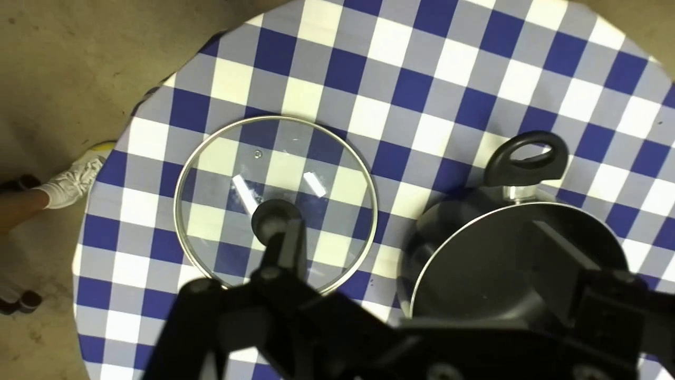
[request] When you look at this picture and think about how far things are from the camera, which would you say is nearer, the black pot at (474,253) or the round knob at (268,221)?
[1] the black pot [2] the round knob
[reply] [2]
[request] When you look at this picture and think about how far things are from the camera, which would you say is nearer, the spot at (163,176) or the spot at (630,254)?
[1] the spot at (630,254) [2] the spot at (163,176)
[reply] [2]
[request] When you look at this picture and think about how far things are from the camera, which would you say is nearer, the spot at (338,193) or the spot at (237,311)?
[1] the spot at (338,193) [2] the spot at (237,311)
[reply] [2]
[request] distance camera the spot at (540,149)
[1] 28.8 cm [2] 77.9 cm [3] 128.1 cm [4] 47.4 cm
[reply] [4]
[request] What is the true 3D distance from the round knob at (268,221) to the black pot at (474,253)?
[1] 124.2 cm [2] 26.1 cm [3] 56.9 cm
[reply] [2]
